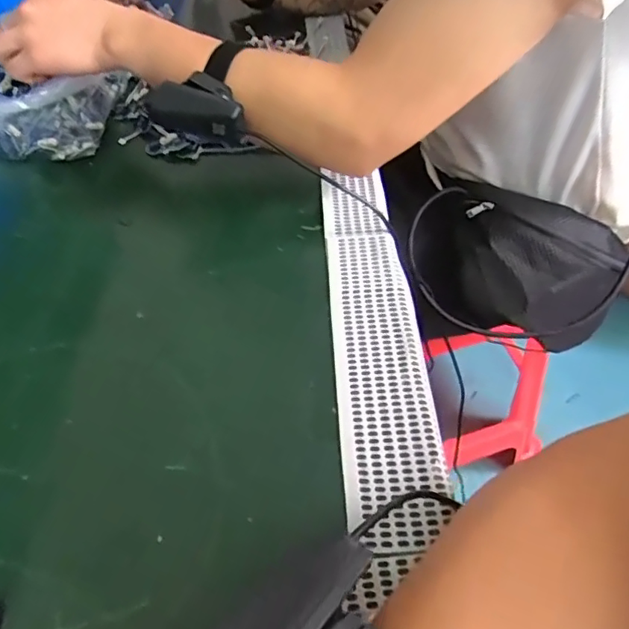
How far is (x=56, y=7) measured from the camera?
43.7cm

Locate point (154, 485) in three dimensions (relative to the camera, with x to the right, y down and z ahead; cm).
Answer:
(-8.9, 9.3, 31.7)

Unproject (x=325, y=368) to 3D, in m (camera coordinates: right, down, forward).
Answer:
(0.007, 0.032, 0.358)

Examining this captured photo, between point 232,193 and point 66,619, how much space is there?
1.076 ft

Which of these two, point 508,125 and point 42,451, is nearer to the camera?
point 42,451

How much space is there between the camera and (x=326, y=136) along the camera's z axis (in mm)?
405

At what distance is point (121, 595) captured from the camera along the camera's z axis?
11.04 inches

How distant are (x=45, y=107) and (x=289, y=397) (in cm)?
38.4

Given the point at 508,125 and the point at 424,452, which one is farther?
the point at 508,125

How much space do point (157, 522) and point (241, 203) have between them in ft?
0.88

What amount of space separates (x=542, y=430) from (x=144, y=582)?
3.345 ft

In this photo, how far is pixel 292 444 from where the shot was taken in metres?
0.32

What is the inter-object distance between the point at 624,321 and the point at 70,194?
1239mm

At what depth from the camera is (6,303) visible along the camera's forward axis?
395 millimetres

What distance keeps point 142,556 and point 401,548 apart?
129mm

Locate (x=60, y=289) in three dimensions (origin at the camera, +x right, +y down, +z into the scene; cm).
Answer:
(-18.8, -2.0, 40.3)

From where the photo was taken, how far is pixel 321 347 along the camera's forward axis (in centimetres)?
36.8

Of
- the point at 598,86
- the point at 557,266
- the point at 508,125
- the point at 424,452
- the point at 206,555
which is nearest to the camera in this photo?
the point at 206,555

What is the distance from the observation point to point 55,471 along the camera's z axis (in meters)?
0.32

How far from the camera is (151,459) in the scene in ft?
1.07

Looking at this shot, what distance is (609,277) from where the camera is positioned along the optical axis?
56.7 centimetres

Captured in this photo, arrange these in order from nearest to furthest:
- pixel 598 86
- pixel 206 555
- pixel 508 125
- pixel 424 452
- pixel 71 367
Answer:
pixel 206 555
pixel 424 452
pixel 71 367
pixel 598 86
pixel 508 125

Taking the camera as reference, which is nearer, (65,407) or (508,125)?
(65,407)
